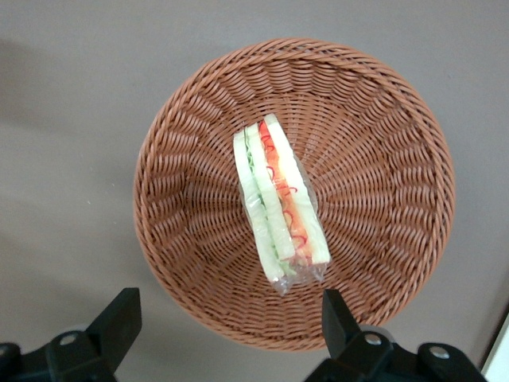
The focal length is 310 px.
1. how far r the fingers from the basket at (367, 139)
(in millimeters) Leave out the unit.
217
